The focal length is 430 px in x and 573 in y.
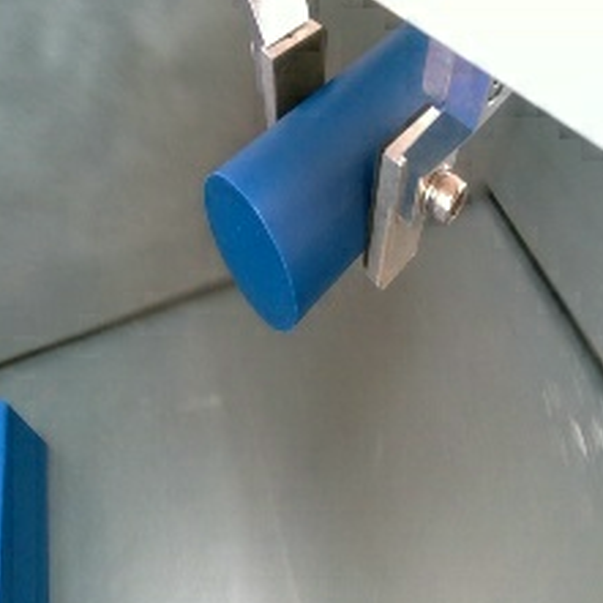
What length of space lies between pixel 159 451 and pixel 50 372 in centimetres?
9.7

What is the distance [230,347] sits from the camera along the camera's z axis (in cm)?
31.7

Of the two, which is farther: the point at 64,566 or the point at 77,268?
the point at 77,268

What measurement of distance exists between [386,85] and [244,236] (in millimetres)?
60

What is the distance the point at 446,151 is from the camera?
0.368ft

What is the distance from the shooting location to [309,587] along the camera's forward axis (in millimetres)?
247

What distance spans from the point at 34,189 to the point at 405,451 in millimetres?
283

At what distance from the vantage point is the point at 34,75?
28.1 centimetres

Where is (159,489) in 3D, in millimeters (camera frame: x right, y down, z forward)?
(-89, 89, 271)

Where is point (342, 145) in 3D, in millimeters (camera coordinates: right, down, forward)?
(12, -35, 126)

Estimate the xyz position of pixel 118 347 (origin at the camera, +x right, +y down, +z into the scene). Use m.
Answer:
(-0.134, 0.026, 0.316)

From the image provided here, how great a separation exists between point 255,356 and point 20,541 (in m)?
0.16

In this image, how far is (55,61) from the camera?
283mm

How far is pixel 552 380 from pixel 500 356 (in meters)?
0.04

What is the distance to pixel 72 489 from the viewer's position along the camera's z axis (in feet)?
0.89

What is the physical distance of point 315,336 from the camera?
0.32 metres

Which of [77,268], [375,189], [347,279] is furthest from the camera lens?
[347,279]

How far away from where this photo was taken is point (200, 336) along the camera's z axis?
32.1 cm

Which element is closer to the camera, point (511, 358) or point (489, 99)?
point (489, 99)

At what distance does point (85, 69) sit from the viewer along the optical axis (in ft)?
0.94

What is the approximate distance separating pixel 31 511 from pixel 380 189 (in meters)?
0.24

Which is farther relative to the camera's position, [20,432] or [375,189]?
[20,432]

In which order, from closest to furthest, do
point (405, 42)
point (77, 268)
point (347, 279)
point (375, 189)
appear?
point (375, 189)
point (405, 42)
point (77, 268)
point (347, 279)
